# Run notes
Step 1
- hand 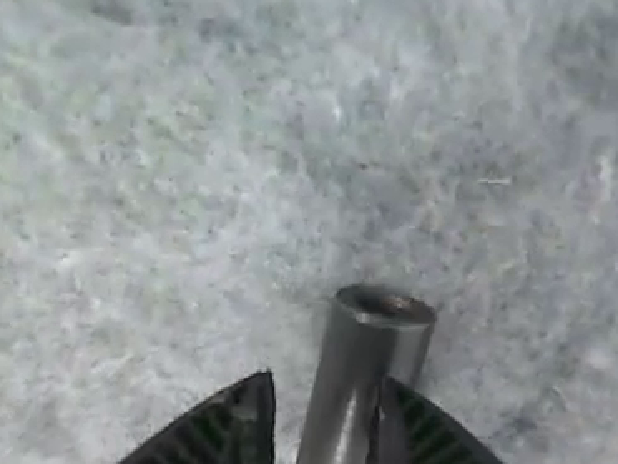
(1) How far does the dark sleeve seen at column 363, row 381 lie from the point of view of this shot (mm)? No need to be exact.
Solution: About 122 millimetres.
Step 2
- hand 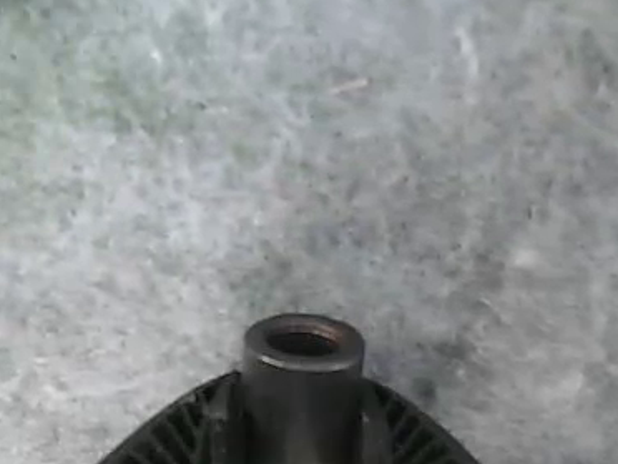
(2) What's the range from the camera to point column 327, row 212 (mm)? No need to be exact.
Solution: 121 millimetres or so.
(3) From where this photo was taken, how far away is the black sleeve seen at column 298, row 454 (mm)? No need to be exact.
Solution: About 109 millimetres from the camera.
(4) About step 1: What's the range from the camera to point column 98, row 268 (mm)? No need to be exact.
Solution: I'd say 136 millimetres.
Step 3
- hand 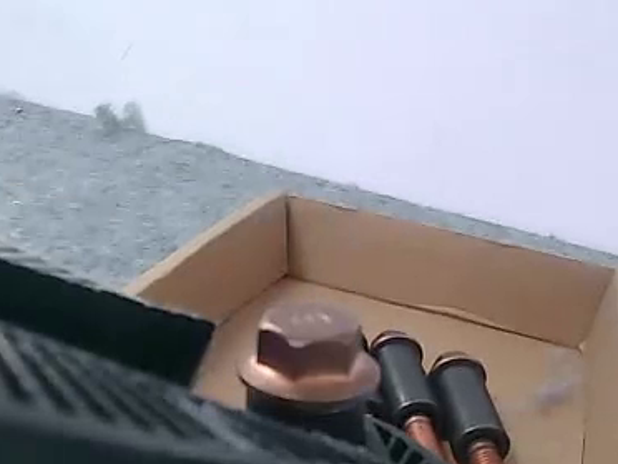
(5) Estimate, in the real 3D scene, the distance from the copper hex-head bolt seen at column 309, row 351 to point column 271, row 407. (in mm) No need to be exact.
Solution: roughly 10 millimetres
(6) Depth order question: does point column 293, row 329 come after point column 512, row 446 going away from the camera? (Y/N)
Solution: N
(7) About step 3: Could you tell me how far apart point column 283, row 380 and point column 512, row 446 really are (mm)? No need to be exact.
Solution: approx 173 millimetres
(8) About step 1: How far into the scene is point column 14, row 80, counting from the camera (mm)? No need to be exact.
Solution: Around 128 millimetres.
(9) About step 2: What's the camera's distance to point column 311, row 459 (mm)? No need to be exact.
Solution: 109 millimetres, roughly.
